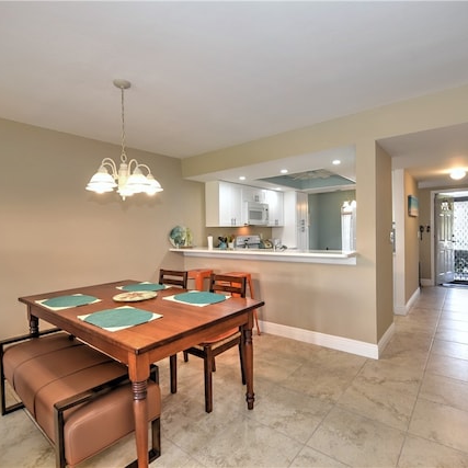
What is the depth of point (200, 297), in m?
2.242
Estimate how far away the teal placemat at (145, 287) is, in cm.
266.0
